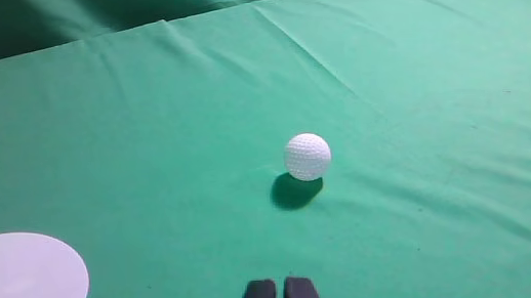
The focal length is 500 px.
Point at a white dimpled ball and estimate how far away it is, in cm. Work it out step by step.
Location: (308, 156)
Opposite edges: (308, 133), (308, 180)
Span in pixels = 180 - 133 = 47 px
Actual span ≈ 3.9 cm
Distance = focal length × actual span / span in pixels = 500 × 3.9 / 47 = 41.5 cm
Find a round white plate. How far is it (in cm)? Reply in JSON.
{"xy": [16, 286], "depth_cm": 35.7}
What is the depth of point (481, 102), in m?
0.516
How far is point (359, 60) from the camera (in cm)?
60.0
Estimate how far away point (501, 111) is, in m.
0.503
